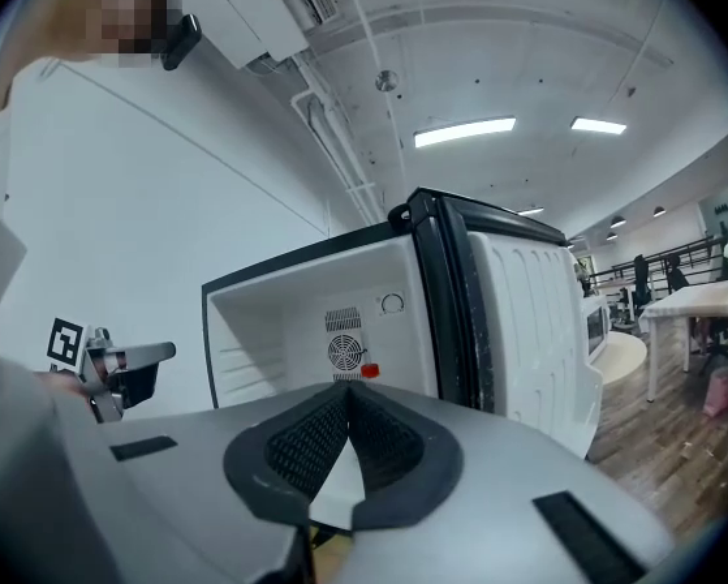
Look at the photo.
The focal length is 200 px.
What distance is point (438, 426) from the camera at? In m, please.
0.07 metres.
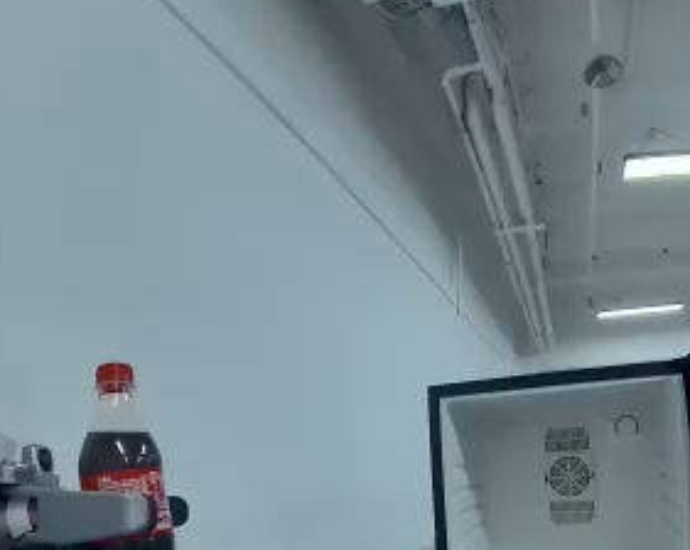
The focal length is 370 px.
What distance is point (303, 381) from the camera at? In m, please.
1.10 metres.
